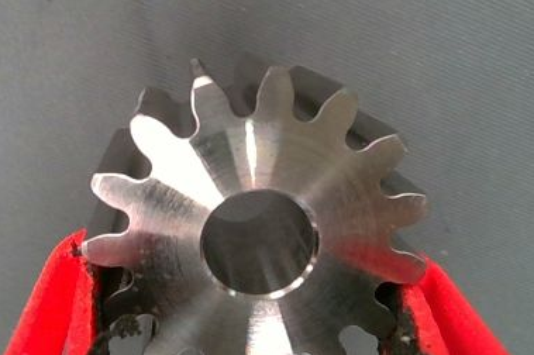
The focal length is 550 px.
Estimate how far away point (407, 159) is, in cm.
17.5
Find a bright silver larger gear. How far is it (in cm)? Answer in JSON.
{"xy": [267, 150], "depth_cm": 7.3}
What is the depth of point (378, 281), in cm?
7.7
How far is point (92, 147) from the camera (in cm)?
17.1
